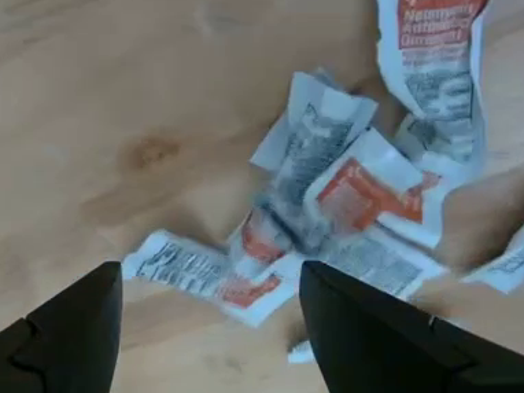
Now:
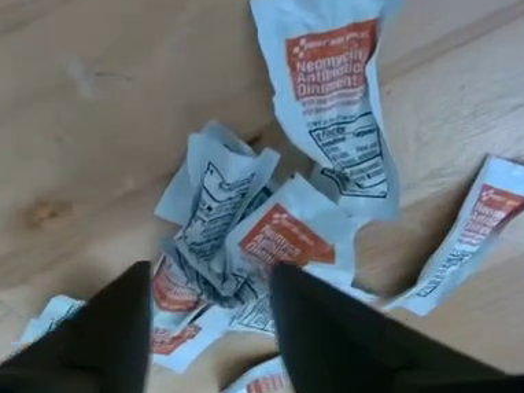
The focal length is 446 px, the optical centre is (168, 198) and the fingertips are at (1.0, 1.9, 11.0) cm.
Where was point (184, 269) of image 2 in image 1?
[269, 217]
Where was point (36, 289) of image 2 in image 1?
[133, 228]
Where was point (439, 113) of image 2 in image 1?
out of view
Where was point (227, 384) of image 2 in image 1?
[295, 344]
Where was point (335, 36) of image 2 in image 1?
out of view
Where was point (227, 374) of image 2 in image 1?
[297, 334]
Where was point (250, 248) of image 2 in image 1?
[326, 202]
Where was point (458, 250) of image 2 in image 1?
out of view
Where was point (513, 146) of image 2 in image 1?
out of view
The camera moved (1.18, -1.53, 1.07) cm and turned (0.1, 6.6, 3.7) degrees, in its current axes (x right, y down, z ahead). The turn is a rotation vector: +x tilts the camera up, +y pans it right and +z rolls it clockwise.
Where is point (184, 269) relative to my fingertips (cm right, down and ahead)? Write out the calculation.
In image 1: (269, 217)
Lens distortion: small
With the camera's turn undone = (269, 217) rotated by (-0.1, -6.6, -3.7) degrees = (217, 213)
Shift in y = 213 - 269 = -56 px
Pixels from centre = 213 - 198 = 15 px
Depth = (focal length * move down - pixels from centre * move ahead) / shift = (446 * (-1.53) - 15 * 1.07) / (-56) = (-682.38 - 16.05) / (-56) = -698.43 / (-56) = 12.5 cm
Right of the camera = (x - centre x) * depth / focal length = (184 - 168) * 12.5 / 446 = 0.4 cm
Down from the camera = (y - centre y) * depth / focal length = (269 - 198) * 12.5 / 446 = 2.0 cm
Offset = (right, down, depth) - fingertips = (0.4, 2.0, 12.5) - (1.0, 1.9, 11.0) = (-0.6, 0.1, 1.5) cm
Is that point where the fingertips would close? maybe
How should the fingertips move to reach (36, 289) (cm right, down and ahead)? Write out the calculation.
In image 1: (133, 228)
Lens distortion: small
With the camera's turn undone = (133, 228) rotated by (-0.1, -6.6, -3.7) degrees = (83, 233)
Shift in y = 233 - 289 = -56 px
Pixels from centre = 233 - 198 = 35 px
Depth = (focal length * move down - pixels from centre * move ahead) / shift = (446 * (-1.53) - 35 * 1.07) / (-56) = (-682.38 - 37.45) / (-56) = -719.83 / (-56) = 12.9 cm
Right of the camera = (x - centre x) * depth / focal length = (36 - 168) * 12.9 / 446 = -3.8 cm
Down from the camera = (y - centre y) * depth / focal length = (289 - 198) * 12.9 / 446 = 2.6 cm
Offset = (right, down, depth) - fingertips = (-3.8, 2.6, 12.9) - (1.0, 1.9, 11.0) = (-4.8, 0.7, 1.9) cm
Is that point where the fingertips would close? no
